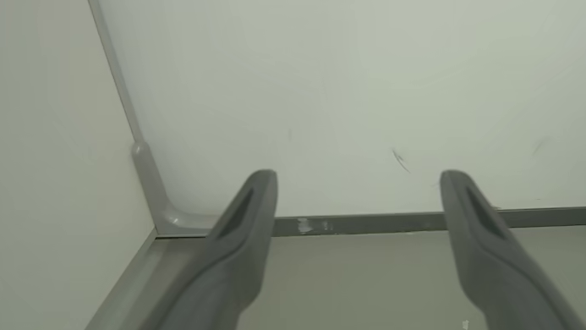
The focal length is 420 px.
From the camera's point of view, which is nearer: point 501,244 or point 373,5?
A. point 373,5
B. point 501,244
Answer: B.
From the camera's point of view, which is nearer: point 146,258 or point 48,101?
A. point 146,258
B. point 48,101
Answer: B.
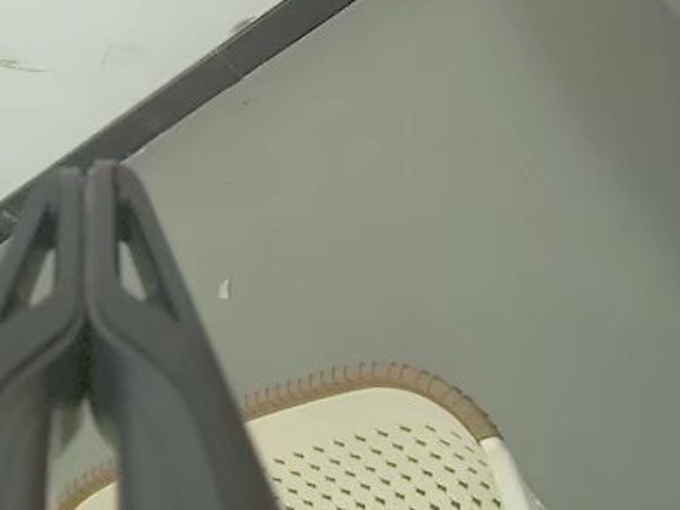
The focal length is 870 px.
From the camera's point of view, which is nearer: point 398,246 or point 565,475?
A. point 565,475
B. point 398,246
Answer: A.
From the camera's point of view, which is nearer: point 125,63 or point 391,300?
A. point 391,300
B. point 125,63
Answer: A.
